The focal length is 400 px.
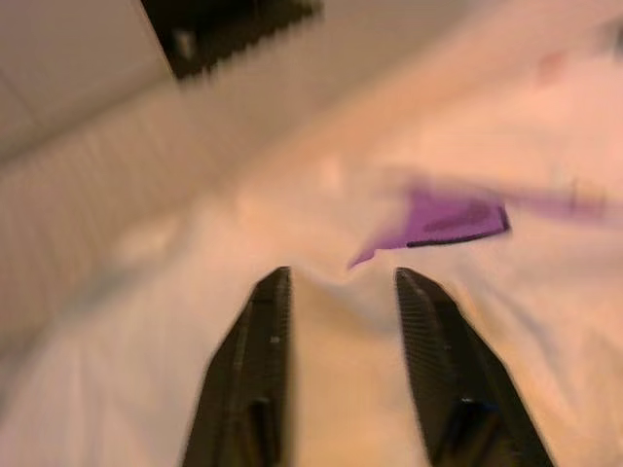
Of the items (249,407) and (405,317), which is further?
(405,317)

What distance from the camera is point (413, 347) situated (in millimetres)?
96

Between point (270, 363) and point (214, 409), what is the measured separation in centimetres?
1.3

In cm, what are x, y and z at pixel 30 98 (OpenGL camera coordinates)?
(-66.0, 30.8, -92.9)

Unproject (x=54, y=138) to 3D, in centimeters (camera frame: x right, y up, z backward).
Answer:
(-56.3, 19.8, -86.3)

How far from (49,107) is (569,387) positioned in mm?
1140

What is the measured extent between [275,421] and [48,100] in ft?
3.660

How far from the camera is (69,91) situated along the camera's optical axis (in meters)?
0.936

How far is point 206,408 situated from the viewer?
0.069 metres

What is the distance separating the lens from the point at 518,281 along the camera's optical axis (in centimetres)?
11.5

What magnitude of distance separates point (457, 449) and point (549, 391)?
3.9 centimetres

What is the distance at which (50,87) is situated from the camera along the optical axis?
3.041 ft

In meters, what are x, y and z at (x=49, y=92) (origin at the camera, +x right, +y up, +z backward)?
(-0.619, 0.322, -0.932)

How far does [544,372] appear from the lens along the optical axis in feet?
0.325

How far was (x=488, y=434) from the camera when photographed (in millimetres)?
68

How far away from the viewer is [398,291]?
11.1cm

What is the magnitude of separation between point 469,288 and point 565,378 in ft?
0.102

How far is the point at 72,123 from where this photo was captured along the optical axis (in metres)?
0.858
